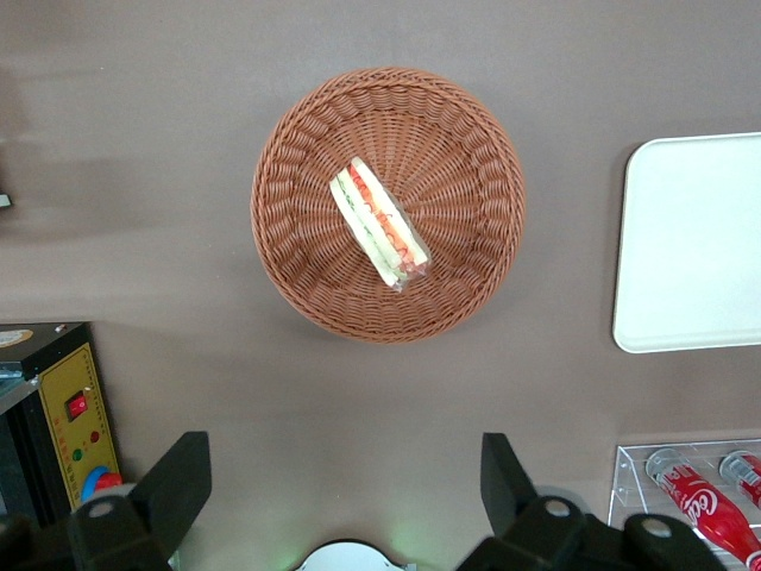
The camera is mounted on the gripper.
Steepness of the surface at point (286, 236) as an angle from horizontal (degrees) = 58 degrees
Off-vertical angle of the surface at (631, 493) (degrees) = 87 degrees
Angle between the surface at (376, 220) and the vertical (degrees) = 51 degrees
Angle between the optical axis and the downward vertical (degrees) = 16 degrees
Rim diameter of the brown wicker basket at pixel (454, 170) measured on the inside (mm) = 273 mm
